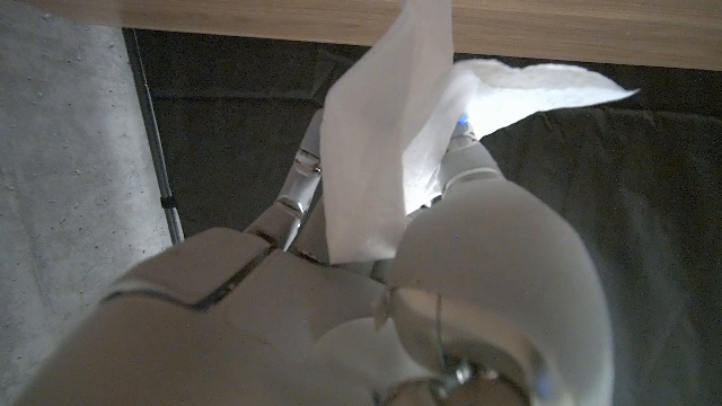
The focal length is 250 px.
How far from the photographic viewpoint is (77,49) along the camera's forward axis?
16.24 inches

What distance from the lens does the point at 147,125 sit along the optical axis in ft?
1.636

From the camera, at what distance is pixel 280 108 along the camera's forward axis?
0.491 meters

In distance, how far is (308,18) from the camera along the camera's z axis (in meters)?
0.339

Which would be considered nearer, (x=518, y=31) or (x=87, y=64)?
(x=518, y=31)

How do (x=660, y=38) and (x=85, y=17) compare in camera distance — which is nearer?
(x=660, y=38)

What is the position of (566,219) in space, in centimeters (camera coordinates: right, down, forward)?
(39.9, 1.4, 49.7)

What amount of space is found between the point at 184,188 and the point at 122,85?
7.91 inches

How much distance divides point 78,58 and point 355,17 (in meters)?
0.474

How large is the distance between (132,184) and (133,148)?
69 mm

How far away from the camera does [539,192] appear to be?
485 millimetres

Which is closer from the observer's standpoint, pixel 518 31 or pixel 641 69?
pixel 518 31

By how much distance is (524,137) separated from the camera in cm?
46.3

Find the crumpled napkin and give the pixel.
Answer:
[384, 158]

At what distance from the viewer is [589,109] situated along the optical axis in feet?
1.454

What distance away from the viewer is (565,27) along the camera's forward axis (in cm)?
30.4

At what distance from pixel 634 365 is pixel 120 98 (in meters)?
1.184

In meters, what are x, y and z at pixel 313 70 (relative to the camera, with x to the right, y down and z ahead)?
(-0.098, -0.243, 0.466)
